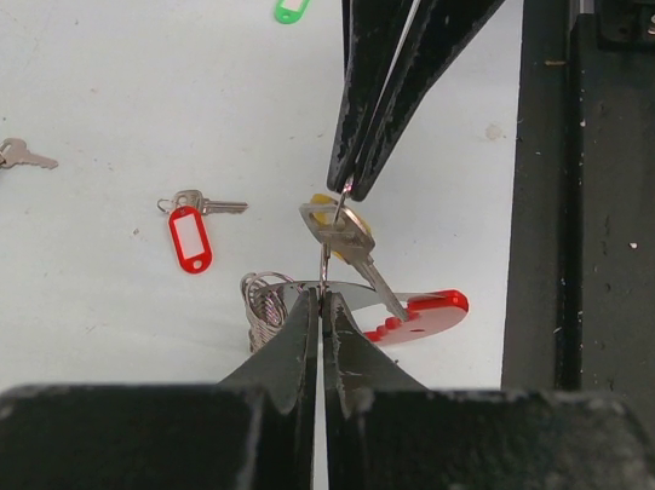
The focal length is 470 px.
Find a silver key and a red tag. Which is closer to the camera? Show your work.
Silver key: at (13, 150), depth ~ 35.9 cm
Red tag: at (185, 223), depth ~ 31.9 cm
Compare the depths: 31.9 < 35.9
Closer to the camera: red tag
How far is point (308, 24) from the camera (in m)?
0.38
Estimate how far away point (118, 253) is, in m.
0.32
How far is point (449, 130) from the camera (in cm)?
33.3
